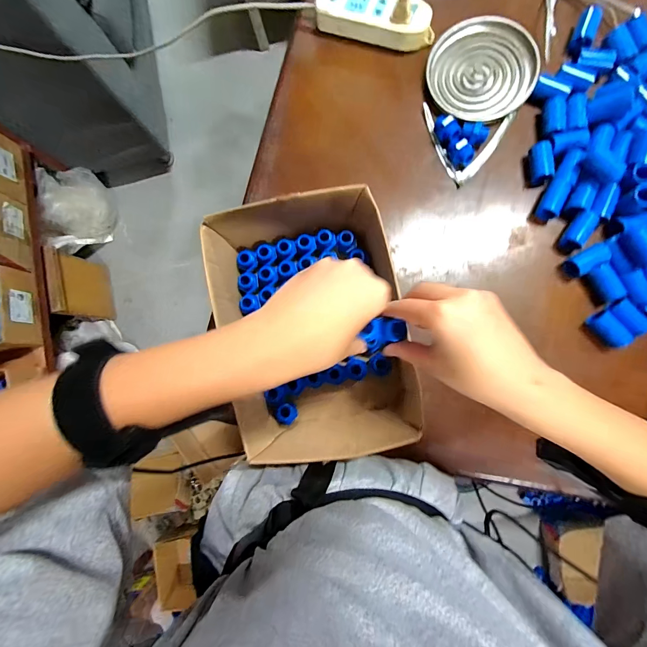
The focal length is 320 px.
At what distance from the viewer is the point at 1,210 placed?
92.7 centimetres

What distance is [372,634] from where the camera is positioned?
0.591 ft

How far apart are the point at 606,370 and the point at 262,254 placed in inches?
18.69

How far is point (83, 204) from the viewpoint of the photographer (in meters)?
1.263

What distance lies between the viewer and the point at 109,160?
4.209 ft

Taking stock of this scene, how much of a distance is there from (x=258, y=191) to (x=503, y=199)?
0.348 metres

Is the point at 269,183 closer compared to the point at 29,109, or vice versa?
the point at 269,183

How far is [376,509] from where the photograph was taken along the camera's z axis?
0.939ft

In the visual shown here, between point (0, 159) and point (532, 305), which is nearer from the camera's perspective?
point (532, 305)

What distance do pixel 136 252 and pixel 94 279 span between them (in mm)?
230

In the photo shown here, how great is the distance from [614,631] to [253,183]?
1.987 ft

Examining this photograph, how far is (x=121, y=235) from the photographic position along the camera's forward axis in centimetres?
136.8

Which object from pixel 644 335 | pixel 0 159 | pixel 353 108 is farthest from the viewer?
pixel 0 159

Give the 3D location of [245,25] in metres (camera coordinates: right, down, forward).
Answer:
(-0.288, -1.102, 1.195)

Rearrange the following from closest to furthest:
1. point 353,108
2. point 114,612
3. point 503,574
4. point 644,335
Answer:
point 114,612, point 503,574, point 644,335, point 353,108

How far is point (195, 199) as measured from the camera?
4.370 feet

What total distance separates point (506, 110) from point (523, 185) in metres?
0.106

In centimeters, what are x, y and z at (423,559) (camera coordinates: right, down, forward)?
(7.1, 16.7, 22.9)

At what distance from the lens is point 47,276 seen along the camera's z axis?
1026 millimetres

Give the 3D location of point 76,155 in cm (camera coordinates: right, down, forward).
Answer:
(-91.1, -61.9, 119.2)

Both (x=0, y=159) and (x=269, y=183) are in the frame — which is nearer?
(x=269, y=183)

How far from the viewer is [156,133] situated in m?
1.179

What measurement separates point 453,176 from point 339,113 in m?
0.190
